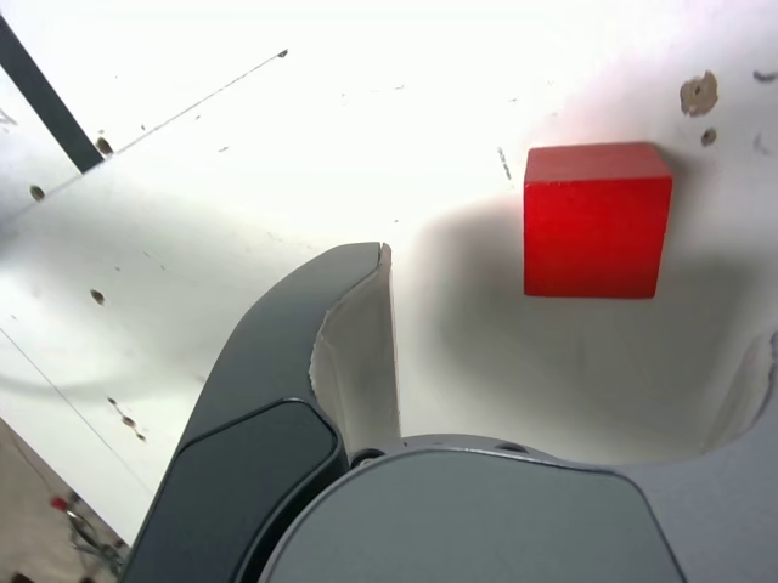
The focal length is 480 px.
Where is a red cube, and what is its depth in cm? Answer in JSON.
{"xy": [596, 219], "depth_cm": 14.1}
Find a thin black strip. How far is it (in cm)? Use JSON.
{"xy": [46, 95], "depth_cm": 22.5}
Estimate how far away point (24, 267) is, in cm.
29.8
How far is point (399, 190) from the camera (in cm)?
19.8
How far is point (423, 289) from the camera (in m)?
0.220
